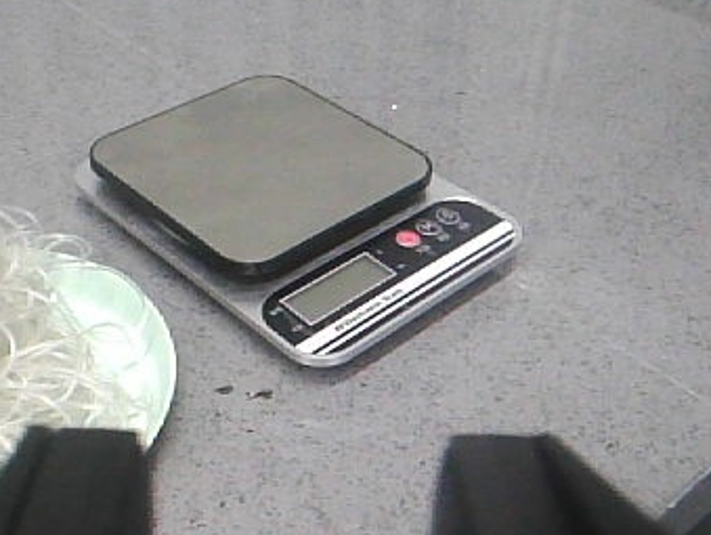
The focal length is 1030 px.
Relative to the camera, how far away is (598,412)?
0.446 meters

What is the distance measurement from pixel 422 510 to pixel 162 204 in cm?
19.5

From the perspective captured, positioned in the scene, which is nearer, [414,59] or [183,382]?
[183,382]

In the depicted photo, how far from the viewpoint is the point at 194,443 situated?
42.2 centimetres

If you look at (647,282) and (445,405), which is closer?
(445,405)

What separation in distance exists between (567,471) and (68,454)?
0.050 meters

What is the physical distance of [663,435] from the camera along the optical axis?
0.436 m

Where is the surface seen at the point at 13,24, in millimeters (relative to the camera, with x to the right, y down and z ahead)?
(-246, -175, 729)

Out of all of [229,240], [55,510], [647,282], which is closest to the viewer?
[55,510]

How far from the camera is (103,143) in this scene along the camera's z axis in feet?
1.742

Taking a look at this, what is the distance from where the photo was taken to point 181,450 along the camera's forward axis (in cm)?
41.9

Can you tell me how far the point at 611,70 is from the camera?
2.278 feet

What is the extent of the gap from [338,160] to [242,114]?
0.070m

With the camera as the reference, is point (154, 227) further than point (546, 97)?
No

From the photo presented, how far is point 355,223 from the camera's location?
0.495 m

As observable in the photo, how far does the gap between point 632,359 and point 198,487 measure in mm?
204

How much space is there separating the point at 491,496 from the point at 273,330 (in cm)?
34.6

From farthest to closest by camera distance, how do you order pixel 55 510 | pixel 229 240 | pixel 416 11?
pixel 416 11 → pixel 229 240 → pixel 55 510

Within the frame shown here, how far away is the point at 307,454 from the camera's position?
42.0 centimetres

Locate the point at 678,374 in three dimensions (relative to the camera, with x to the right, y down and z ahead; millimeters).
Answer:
(142, 47, 466)

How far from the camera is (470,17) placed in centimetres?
75.5

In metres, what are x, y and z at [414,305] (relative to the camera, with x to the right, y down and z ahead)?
(0.026, 0.017, 0.464)

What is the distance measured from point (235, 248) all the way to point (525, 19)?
0.377m
